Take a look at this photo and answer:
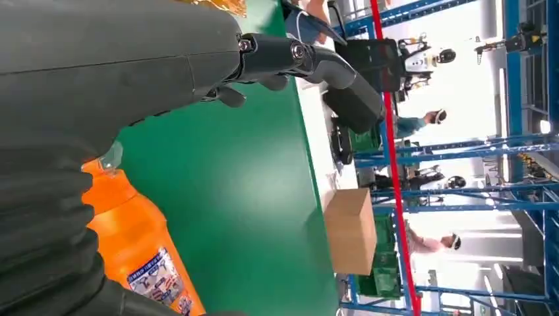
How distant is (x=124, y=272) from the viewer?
0.803 feet

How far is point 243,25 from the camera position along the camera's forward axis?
592 mm

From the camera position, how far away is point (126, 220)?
25.5 cm
